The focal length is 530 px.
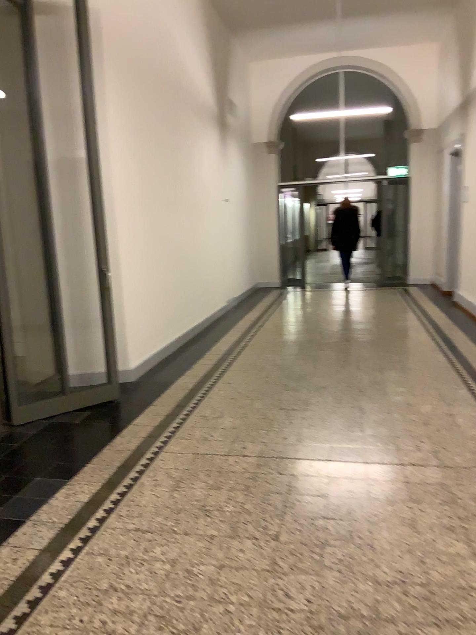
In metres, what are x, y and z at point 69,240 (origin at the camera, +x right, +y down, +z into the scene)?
(-1.43, -0.60, 4.51)

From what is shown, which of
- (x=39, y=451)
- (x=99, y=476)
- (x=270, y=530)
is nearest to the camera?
(x=270, y=530)

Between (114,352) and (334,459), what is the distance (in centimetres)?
203

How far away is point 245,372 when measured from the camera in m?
4.61

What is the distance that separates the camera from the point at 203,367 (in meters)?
4.77

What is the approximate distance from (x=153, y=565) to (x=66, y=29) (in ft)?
13.1

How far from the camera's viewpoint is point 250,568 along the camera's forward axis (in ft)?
6.91

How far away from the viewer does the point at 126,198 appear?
4473mm

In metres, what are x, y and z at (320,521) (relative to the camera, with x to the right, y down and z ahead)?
(0.38, 0.97, 2.43)

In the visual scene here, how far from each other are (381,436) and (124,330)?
87.3 inches

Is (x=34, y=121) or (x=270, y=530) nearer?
(x=270, y=530)

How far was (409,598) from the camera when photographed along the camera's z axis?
1923mm

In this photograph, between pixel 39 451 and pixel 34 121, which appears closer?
pixel 39 451

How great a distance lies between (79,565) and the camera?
2.20m

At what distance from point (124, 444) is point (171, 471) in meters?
0.47

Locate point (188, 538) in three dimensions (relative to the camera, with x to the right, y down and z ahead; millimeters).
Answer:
(-214, 1004, 2328)

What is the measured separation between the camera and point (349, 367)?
4.66 m

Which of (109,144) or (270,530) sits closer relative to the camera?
(270,530)

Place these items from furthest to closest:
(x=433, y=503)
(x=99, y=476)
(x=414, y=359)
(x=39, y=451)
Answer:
(x=414, y=359), (x=39, y=451), (x=99, y=476), (x=433, y=503)

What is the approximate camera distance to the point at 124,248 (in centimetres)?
445

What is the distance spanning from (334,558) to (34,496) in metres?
1.59

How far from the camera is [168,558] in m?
2.19

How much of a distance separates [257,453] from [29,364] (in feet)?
8.11
